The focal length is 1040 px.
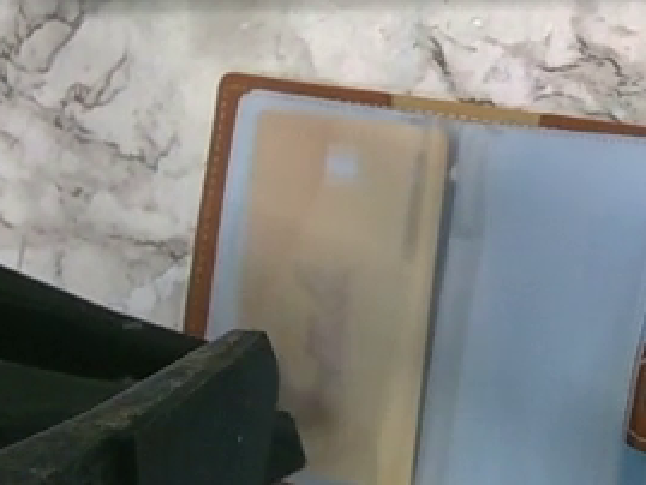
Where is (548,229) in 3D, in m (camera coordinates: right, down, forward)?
(0.047, -0.003, 0.215)

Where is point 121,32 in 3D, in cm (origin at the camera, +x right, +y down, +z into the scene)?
(-5.6, -6.1, 32.3)

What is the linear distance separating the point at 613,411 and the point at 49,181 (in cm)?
20.6

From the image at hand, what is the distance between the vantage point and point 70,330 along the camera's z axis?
0.232 metres

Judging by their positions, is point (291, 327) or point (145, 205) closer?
point (291, 327)

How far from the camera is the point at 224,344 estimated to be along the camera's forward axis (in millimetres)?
144

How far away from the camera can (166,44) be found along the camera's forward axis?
1.020 feet

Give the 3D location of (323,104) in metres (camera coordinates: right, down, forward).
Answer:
(0.001, -0.034, 0.264)

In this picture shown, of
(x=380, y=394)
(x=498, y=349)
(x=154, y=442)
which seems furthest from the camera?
(x=380, y=394)

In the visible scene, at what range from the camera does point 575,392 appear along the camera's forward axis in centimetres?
20.5

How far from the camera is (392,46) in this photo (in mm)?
259

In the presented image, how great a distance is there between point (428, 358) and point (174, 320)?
0.302 feet

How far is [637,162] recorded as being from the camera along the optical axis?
19.8 centimetres

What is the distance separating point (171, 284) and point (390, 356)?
0.279ft

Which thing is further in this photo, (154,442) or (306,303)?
(306,303)

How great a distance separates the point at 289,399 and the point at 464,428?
0.177ft

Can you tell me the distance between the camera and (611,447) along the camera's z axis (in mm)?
193

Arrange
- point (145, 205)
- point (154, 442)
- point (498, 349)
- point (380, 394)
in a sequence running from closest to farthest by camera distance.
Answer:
1. point (154, 442)
2. point (498, 349)
3. point (380, 394)
4. point (145, 205)

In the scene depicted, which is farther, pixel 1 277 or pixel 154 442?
pixel 1 277

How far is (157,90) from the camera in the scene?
313mm

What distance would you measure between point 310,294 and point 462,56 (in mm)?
68

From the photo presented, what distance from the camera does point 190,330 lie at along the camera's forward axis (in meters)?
0.292

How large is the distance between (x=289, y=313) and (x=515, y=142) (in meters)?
0.075
